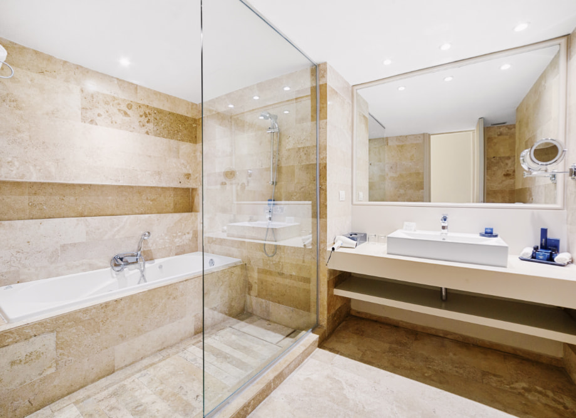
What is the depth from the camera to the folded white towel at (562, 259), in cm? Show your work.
Opposite edges: (554, 258), (572, 258)
True size across the view ≈ 12.0 cm
Apparent size = 572 - 554 = 18 px
Focal length ≈ 260 px
Distance = focal length * true size / apparent size = 260 * 12.0 / 18 = 173.3 cm
